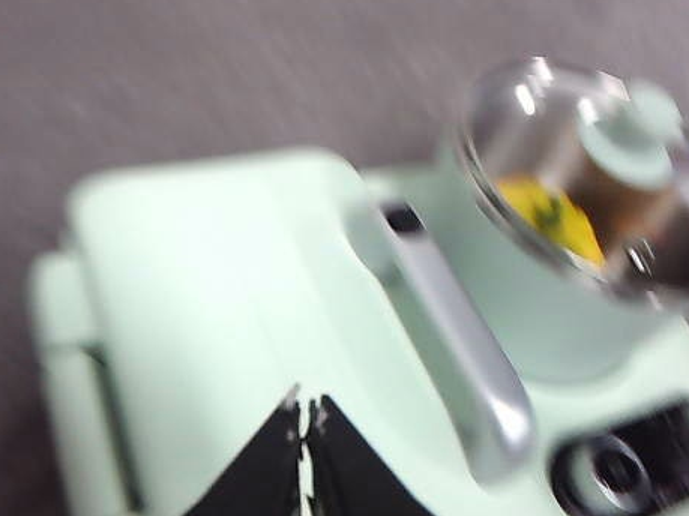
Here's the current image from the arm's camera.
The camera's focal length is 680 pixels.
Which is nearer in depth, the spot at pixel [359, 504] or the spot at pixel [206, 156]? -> the spot at pixel [359, 504]
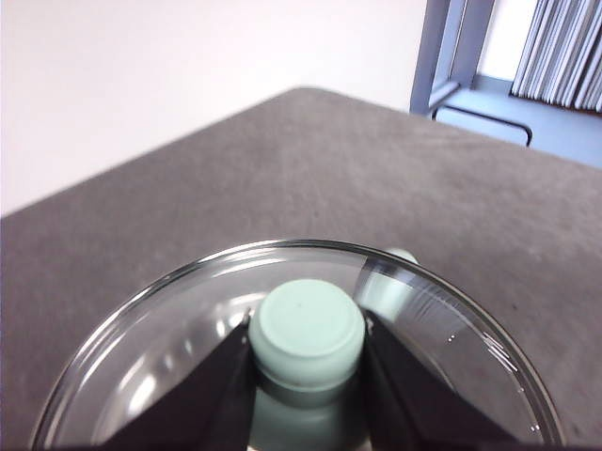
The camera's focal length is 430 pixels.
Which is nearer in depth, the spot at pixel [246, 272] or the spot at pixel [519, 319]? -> the spot at pixel [246, 272]
